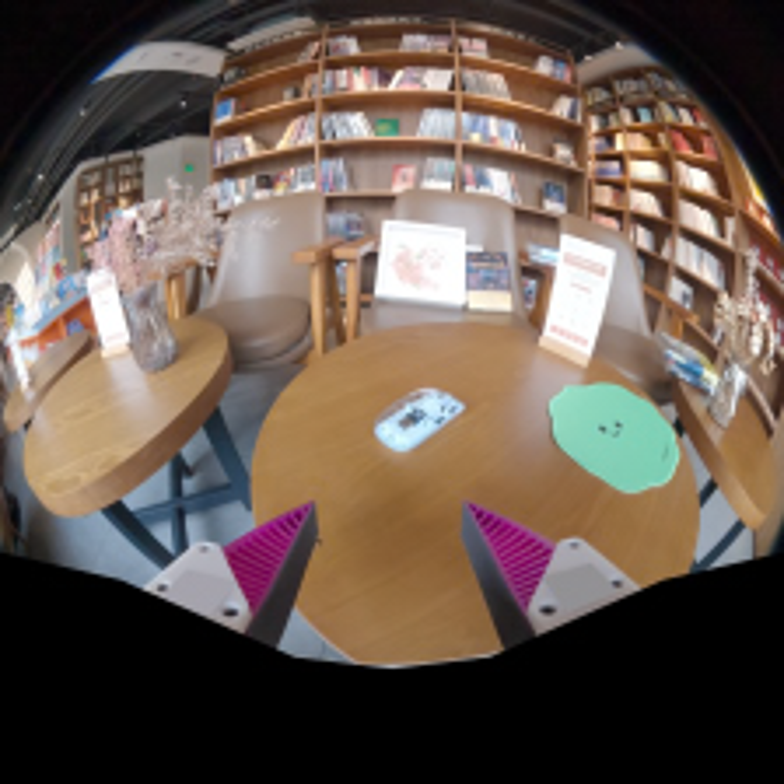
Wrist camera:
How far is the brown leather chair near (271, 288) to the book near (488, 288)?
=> 31.1 inches
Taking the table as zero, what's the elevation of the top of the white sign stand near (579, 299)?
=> 8.0 inches
